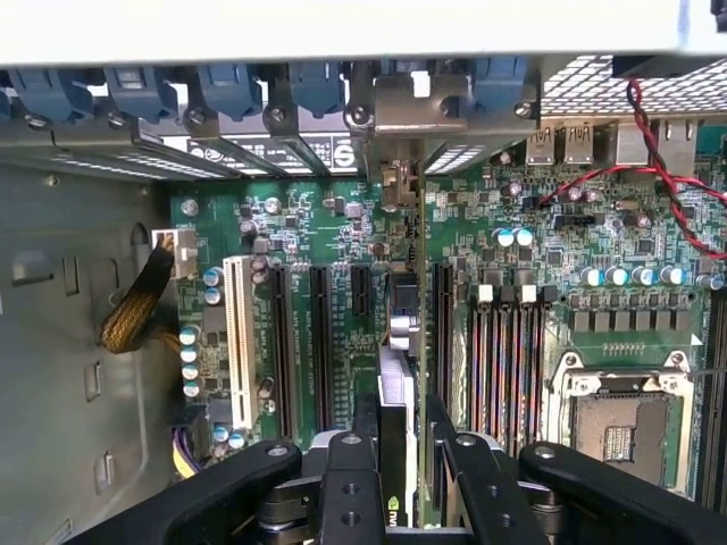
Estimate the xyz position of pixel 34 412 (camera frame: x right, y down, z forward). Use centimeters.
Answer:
(-10.5, 4.3, 14.2)

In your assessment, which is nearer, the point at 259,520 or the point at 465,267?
the point at 259,520

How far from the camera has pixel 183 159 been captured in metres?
0.150

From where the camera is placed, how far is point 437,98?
0.108 m

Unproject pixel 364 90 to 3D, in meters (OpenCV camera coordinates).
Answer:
(0.000, -0.046, 0.110)

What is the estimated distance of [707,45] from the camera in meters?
0.071

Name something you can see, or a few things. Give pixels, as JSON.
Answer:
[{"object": "gpu", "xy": [397, 376]}]

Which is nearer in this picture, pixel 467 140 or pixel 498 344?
pixel 467 140

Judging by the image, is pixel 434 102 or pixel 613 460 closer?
pixel 434 102

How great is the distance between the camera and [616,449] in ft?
0.772

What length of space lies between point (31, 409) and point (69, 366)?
0.021 m

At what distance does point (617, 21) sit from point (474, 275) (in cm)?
16.2

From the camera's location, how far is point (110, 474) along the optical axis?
0.182m

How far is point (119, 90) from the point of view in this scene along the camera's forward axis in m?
0.098

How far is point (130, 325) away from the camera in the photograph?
16.1cm

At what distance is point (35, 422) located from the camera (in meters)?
0.142

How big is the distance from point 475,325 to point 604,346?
6.9 cm

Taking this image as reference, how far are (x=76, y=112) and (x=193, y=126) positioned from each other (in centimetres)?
2.6
